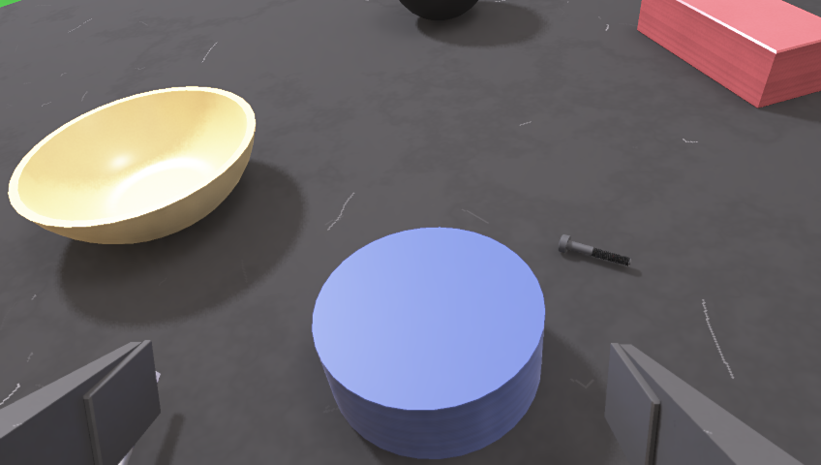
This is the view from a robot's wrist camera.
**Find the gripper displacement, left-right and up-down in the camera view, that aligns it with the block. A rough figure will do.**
Adjust 13 centimeters right and 7 centimeters up.

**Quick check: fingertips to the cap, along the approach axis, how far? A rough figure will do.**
Around 2 centimeters to go.

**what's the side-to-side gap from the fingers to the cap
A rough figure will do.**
Looks like 1 centimeter right.

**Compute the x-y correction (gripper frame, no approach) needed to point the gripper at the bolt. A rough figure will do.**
Move the gripper 6 centimeters right and 1 centimeter up.

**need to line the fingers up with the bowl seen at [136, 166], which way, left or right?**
Easy: left.

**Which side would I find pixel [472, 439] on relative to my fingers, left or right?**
Right, that's it.

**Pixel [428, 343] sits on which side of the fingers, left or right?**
The answer is right.

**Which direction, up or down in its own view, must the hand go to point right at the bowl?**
Camera frame says up.

